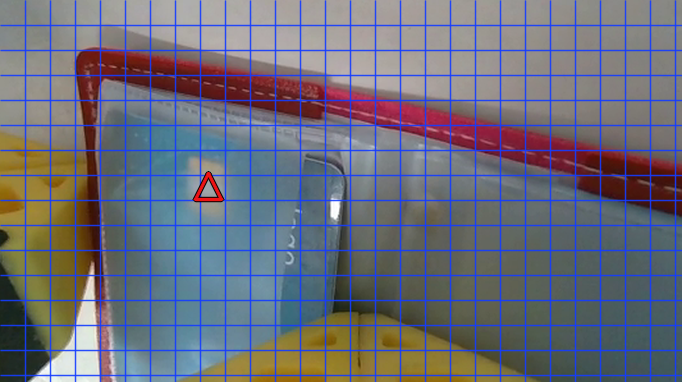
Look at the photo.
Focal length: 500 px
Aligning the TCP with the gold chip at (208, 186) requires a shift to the left.
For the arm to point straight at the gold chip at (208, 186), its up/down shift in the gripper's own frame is two centimetres up.
